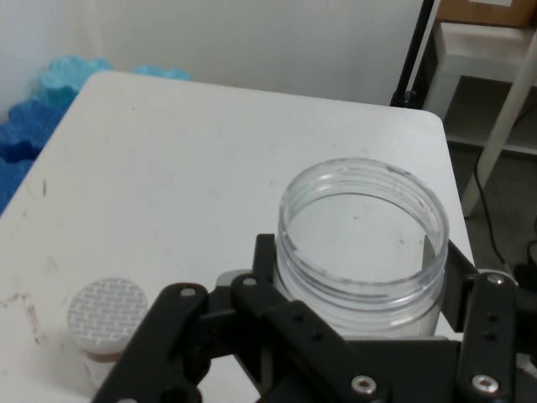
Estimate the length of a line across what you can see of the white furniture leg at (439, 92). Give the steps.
Actual size ≈ 6.0 cm
Edges: (429, 89), (452, 98)
Apparent size = √((452 − 429)² + (98 − 89)²) = 25 px
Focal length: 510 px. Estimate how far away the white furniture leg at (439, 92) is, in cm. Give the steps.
Depth = focal length × actual size / apparent size = 510 × 6.0 / 25 = 122.4 cm
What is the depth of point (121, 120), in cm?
78.6
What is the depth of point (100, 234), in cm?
63.0
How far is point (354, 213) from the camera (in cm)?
20.6
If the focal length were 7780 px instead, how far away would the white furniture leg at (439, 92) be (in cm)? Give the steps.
Depth = focal length × actual size / apparent size = 7780 × 6.0 / 25 = 1867.2 cm
